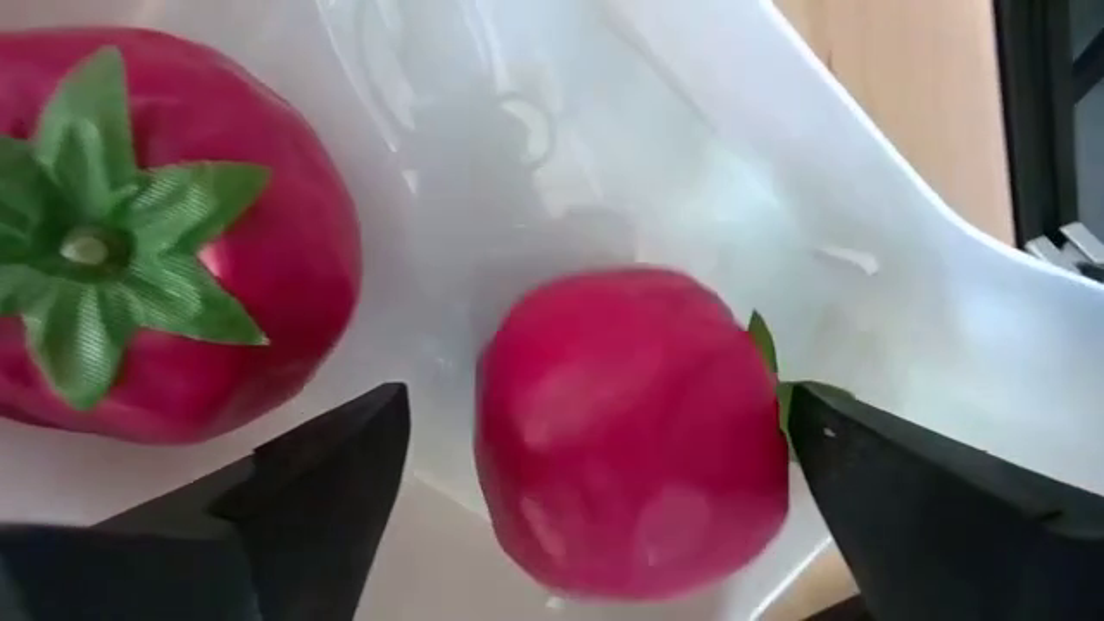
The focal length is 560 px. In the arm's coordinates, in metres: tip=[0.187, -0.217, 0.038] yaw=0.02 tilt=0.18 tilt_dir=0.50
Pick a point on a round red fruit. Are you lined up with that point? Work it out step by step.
Round red fruit: at (630, 433)
Going straight down, the gripper lands at: (607, 412)
Gap right in the picture ≈ 0.002 m
Gap up in the picture ≈ -0.001 m
Picture right, in the arm's axes = (cos(yaw), sin(yaw)) = (cos(0.02), sin(0.02)) = (1.000, 0.020)
Picture up, in the arm's axes = (-sin(yaw), cos(yaw)) = (-0.020, 1.000)
Move = gap right · picture right + gap up · picture up = 0.002 · (1.000, 0.020) + (-0.001) · (-0.020, 1.000) = (0.002, -0.001) m
Goal = tip + move = (0.187, -0.217) + (0.002, -0.001) = (0.189, -0.218) m
Length of the move = √(0.002² + (-0.001)²) = 0.002 m
Lined up (within 0.02 m)? 0.002 < 0.02, so yes
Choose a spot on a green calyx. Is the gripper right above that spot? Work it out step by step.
Green calyx: at (157, 226)
Going straight down, the gripper lands at: (607, 412)
Gap right in the picture ≈ -0.066 m
Gap up in the picture ≈ 0.039 m
Picture right, in the arm's axes = (cos(yaw), sin(yaw)) = (cos(0.02), sin(0.02)) = (1.000, 0.020)
Picture up, in the arm's axes = (-sin(yaw), cos(yaw)) = (-0.020, 1.000)
Move = gap right · picture right + gap up · picture up = -0.066 · (1.000, 0.020) + 0.039 · (-0.020, 1.000) = (-0.067, 0.038) m
Goal = tip + move = (0.187, -0.217) + (-0.067, 0.038) = (0.120, -0.179) m
Length of the move = √((-0.067)² + 0.038²) = 0.077 m
Lined up (within 0.02 m)? 0.077 ≥ 0.02, so no
